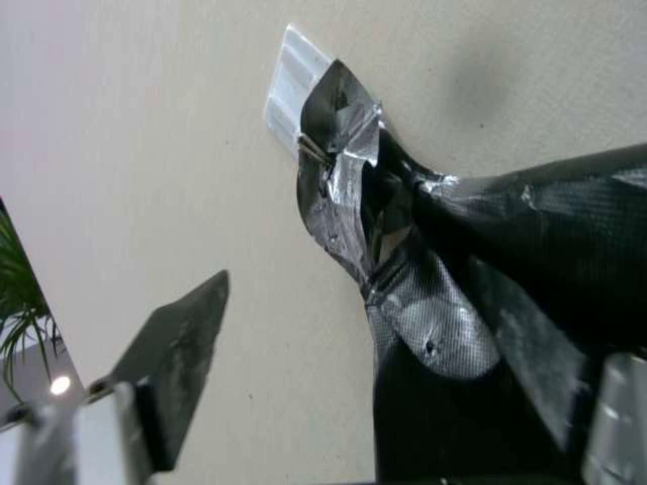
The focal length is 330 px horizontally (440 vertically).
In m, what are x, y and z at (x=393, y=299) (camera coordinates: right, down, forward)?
(0.029, 0.017, 0.136)

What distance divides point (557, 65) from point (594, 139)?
0.024m

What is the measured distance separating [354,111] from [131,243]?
30.4 centimetres

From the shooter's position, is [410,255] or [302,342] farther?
[302,342]

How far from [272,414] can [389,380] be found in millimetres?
138

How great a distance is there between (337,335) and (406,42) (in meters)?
0.124

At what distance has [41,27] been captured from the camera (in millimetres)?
389

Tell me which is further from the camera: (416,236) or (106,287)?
(106,287)

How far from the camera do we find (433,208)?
12.8 centimetres

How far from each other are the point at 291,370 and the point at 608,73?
0.200 meters

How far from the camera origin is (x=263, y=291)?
23.0cm

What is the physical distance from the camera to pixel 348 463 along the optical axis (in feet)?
0.692

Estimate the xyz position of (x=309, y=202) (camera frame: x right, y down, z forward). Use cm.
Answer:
(-0.6, -1.5, 15.4)

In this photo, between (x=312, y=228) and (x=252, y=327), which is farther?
(x=252, y=327)

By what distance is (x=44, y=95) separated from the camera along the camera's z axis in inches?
16.78

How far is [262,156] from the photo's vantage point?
0.208 metres

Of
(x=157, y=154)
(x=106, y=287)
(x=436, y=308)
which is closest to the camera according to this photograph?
(x=436, y=308)

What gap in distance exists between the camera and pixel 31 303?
1.024m

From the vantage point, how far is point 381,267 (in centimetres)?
13.6

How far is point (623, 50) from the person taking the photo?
0.350 ft

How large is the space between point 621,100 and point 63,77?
0.503 metres

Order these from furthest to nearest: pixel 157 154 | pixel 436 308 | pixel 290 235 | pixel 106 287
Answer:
1. pixel 106 287
2. pixel 157 154
3. pixel 290 235
4. pixel 436 308

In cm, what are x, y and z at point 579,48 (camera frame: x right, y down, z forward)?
(9.0, -5.2, 11.3)
